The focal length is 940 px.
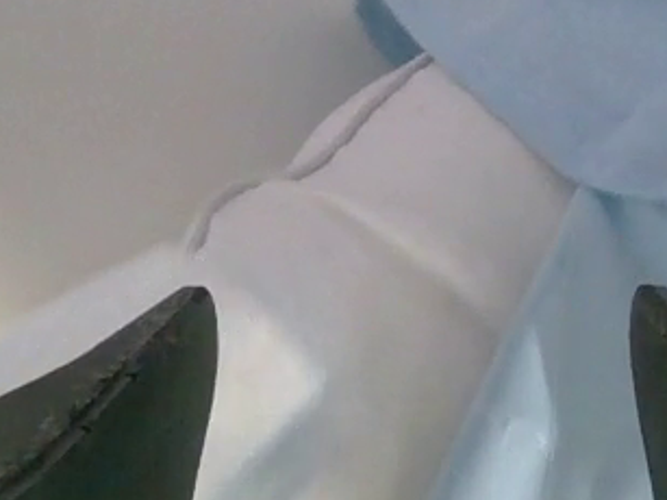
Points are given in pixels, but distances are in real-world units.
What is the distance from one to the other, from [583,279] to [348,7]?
19.4 centimetres

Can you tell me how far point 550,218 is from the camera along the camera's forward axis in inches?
8.28

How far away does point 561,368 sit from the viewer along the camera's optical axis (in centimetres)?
19.5

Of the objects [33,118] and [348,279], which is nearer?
[348,279]

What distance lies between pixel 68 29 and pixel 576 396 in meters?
0.218

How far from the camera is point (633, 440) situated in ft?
0.623

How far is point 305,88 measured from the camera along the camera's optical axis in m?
0.355

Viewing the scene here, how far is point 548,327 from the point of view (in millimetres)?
198

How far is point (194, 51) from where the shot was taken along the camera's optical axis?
33.9cm

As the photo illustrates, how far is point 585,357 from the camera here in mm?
196

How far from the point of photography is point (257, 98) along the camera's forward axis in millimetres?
349

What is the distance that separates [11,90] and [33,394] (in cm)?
23.6

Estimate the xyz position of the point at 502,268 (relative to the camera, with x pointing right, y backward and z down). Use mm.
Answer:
(38, -207, 4)

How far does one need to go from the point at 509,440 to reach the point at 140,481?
0.098 meters

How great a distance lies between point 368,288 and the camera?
20.3 cm

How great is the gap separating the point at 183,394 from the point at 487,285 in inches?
3.64

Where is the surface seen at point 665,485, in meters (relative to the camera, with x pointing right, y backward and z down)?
(0.044, -0.122, 0.031)

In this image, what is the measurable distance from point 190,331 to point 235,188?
217 millimetres

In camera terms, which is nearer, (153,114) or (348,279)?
(348,279)

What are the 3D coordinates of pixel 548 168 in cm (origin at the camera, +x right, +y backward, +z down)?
(5.0, -21.3, -1.9)
